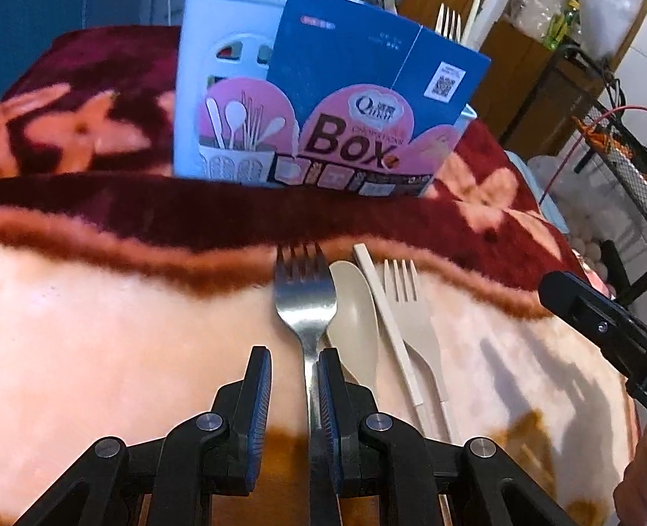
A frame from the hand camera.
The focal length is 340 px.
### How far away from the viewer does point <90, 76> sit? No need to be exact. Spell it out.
Twenty-two centimetres.

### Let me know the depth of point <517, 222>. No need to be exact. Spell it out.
Twenty-eight centimetres.

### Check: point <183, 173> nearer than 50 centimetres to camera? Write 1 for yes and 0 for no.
1

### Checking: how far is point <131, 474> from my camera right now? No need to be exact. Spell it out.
Six centimetres.

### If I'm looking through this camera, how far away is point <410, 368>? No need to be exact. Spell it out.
Fifteen centimetres.

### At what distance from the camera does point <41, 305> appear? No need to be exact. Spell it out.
Eleven centimetres.

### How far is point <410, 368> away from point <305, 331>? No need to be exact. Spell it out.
Five centimetres.

